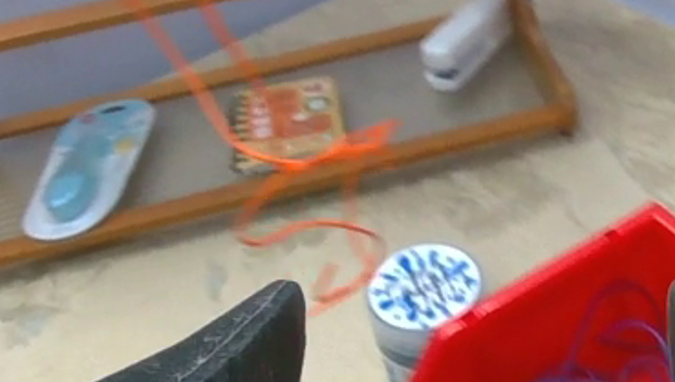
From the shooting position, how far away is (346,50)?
0.71 m

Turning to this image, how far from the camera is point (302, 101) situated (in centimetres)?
64.9

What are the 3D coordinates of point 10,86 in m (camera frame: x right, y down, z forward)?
(-0.280, -0.091, 0.762)

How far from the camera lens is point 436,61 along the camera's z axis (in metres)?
0.62

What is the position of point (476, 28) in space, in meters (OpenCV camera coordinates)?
(0.111, -0.130, 0.628)

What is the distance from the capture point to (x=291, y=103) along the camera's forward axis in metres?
0.65

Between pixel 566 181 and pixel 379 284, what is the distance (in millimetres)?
196

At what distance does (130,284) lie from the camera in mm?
578

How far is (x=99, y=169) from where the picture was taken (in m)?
0.64

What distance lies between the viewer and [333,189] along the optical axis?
604 mm

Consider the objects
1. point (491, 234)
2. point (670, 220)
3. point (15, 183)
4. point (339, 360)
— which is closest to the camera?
point (670, 220)

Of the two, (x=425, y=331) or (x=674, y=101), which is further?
(x=674, y=101)

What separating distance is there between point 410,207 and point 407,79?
157 millimetres

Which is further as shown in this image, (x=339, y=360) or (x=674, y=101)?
(x=674, y=101)

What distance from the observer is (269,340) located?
12.8 cm

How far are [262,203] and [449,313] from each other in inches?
9.58

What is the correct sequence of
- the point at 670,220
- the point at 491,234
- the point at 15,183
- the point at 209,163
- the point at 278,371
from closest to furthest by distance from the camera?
the point at 278,371 → the point at 670,220 → the point at 491,234 → the point at 209,163 → the point at 15,183

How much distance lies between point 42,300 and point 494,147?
335mm

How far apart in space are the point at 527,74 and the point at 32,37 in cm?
36.3

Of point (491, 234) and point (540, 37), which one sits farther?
point (540, 37)

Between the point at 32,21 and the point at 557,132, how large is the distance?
1.190ft

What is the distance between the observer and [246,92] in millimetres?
678

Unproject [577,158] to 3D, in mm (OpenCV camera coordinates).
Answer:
(175, -25, 564)
